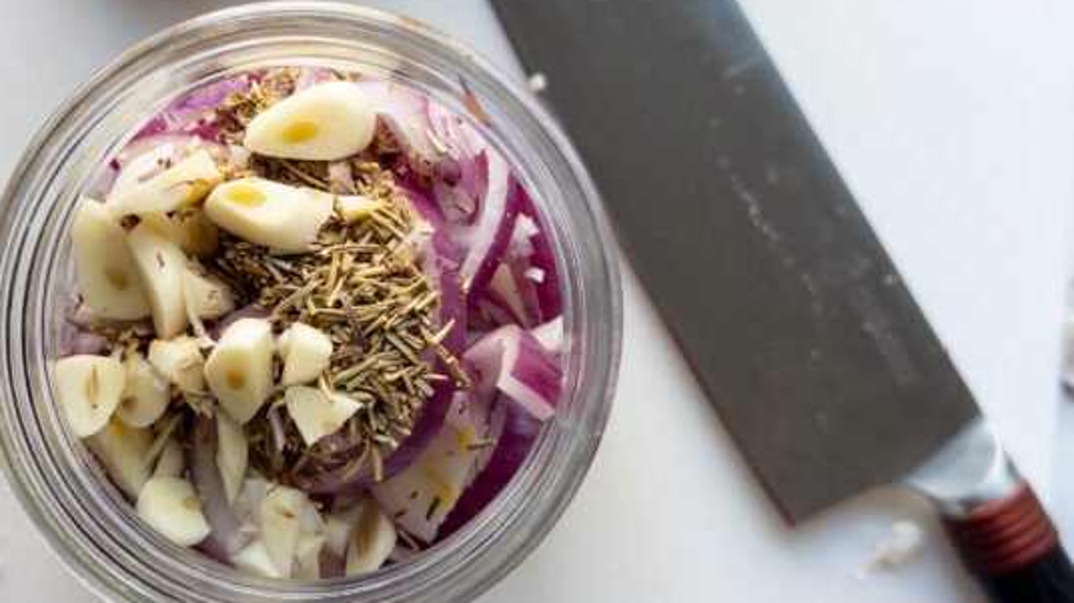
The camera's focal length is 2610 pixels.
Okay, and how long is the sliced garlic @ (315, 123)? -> My estimate is 0.022m.
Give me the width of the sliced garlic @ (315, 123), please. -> The sliced garlic @ (315, 123): about 0.012m.
